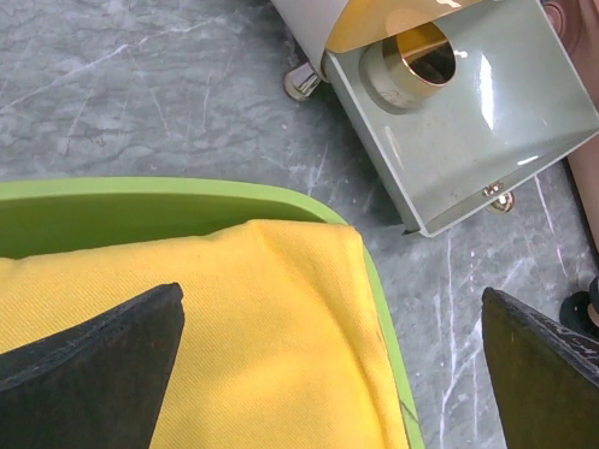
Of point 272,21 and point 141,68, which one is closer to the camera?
point 141,68

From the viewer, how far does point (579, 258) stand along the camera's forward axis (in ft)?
1.50

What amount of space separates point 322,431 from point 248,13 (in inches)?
12.09

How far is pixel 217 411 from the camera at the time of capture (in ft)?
0.76

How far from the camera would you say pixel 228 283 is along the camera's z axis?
0.25m

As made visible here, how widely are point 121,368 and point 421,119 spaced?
0.37 m

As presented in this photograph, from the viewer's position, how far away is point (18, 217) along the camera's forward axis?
0.24m

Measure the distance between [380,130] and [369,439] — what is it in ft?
0.81

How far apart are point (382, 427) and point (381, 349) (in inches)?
1.52

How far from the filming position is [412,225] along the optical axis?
1.085 feet

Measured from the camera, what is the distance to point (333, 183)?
384 millimetres

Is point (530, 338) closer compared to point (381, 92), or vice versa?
point (530, 338)

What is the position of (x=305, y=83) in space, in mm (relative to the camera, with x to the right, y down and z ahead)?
(6, -103, 386)

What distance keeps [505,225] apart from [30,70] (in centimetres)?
36.8

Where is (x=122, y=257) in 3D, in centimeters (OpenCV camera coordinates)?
(-7.8, 1.5, 23.9)

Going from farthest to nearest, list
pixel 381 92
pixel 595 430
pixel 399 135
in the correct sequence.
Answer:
1. pixel 399 135
2. pixel 381 92
3. pixel 595 430

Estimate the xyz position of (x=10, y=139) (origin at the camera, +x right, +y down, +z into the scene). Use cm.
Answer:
(-16.4, -4.9, 31.5)

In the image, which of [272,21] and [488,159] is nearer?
[272,21]

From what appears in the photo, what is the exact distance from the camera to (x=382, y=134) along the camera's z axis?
0.41 metres

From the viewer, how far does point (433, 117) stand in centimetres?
44.0

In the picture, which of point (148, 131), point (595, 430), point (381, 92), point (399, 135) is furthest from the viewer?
point (399, 135)

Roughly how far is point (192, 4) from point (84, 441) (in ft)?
1.15

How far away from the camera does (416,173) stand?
415 mm
